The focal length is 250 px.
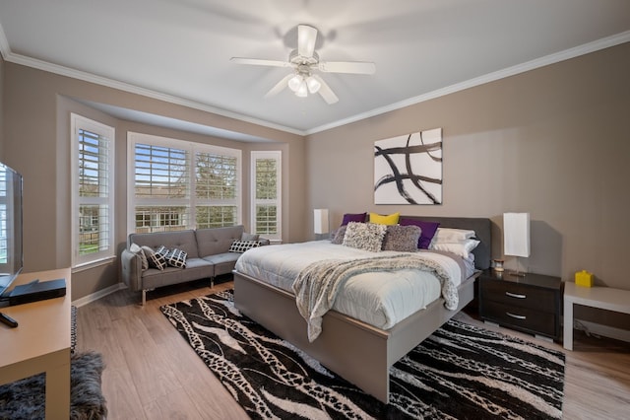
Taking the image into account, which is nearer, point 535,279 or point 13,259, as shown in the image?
point 13,259

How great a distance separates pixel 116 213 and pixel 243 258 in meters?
2.37

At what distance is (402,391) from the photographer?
1743mm

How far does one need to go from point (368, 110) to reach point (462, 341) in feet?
11.3

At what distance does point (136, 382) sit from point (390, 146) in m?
3.97

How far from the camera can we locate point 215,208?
193 inches

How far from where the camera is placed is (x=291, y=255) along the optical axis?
2.62 m

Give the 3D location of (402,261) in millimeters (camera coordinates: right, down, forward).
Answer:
(744, 441, 2176)

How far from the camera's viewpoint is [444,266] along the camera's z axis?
7.98ft

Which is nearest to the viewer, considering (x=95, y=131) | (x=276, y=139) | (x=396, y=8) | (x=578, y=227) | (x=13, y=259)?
(x=13, y=259)

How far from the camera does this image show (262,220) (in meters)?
5.34

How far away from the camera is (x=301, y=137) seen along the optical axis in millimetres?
5488

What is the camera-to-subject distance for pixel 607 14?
6.89 feet

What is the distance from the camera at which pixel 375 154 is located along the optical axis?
165 inches

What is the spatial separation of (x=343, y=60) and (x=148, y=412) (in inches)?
134

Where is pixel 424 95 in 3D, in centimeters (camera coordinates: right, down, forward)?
(155, -162, 360)

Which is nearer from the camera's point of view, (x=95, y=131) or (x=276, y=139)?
(x=95, y=131)

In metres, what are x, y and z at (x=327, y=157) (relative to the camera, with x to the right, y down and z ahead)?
(0.24, -1.04, 5.04)

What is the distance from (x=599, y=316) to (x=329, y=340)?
2706mm

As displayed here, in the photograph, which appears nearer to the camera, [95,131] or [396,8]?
[396,8]

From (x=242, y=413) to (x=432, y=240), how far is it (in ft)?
8.75

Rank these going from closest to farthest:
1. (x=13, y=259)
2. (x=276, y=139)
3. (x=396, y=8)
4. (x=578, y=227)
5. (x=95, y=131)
(x=13, y=259) < (x=396, y=8) < (x=578, y=227) < (x=95, y=131) < (x=276, y=139)

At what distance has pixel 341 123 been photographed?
4.75 meters
